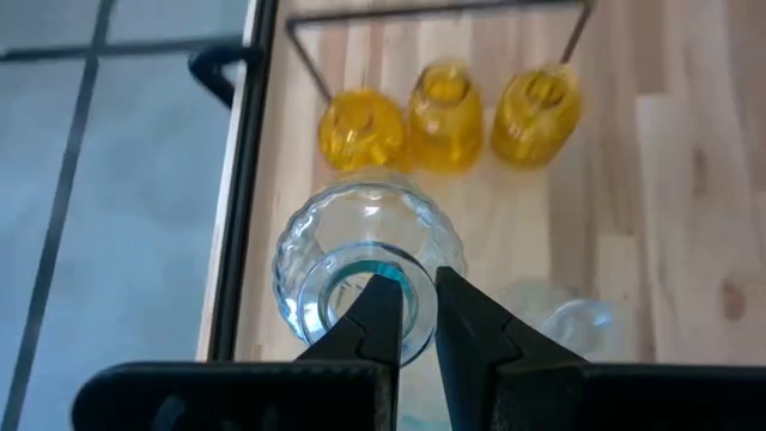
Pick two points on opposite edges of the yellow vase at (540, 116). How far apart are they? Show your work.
Actual size ≈ 5.8 cm
Opposite edges: (504, 92), (569, 135)
Size in pixels = √((569 − 504)² + (135 − 92)²) = 78 px
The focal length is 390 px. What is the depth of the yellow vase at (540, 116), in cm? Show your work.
Depth = focal length × actual size / size in pixels = 390 × 5.8 / 78 = 29.0 cm
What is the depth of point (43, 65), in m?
1.745
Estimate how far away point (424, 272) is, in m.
0.107
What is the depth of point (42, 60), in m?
1.751
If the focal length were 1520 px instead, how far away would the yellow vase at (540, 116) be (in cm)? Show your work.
Depth = focal length × actual size / size in pixels = 1520 × 5.8 / 78 = 113.0 cm
